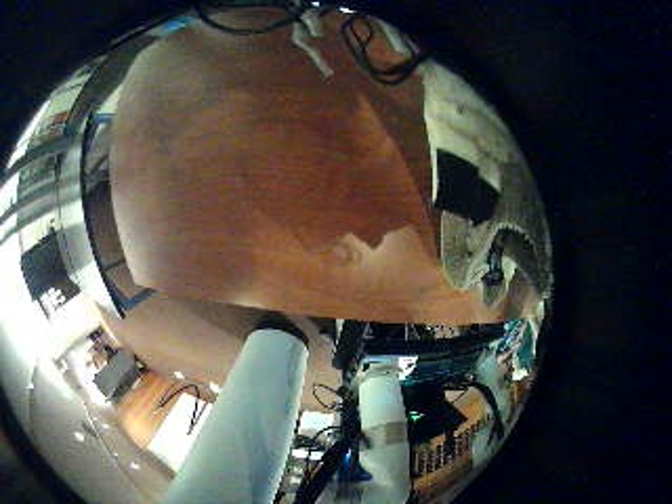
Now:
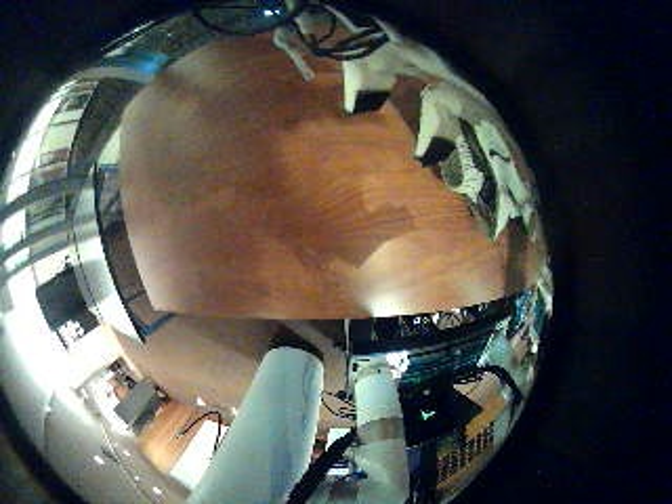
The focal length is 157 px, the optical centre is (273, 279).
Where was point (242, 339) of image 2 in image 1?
[227, 316]
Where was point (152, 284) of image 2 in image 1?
[135, 258]
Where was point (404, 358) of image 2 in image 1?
[412, 363]
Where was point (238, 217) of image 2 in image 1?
[281, 169]
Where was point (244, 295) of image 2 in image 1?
[266, 282]
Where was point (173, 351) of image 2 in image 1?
[153, 323]
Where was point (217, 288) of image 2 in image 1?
[226, 268]
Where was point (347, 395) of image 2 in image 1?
[348, 391]
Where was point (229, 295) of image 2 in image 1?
[243, 279]
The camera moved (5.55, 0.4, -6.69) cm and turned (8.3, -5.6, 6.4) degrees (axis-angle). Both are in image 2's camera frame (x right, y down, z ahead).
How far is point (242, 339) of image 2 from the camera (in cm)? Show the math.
Same point in image 1: (227, 316)
Lens distortion: small
With the camera's turn undone = (227, 316) rotated by (-8.3, 5.6, -6.4) degrees = (247, 344)
Shift in x = 247 - 242 = 5 px, too small to triangulate
Depth: about 133.7 cm
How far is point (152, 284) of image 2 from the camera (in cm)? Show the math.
Same point in image 1: (135, 258)
Lens distortion: too large to triangulate
Depth: about 31.4 cm
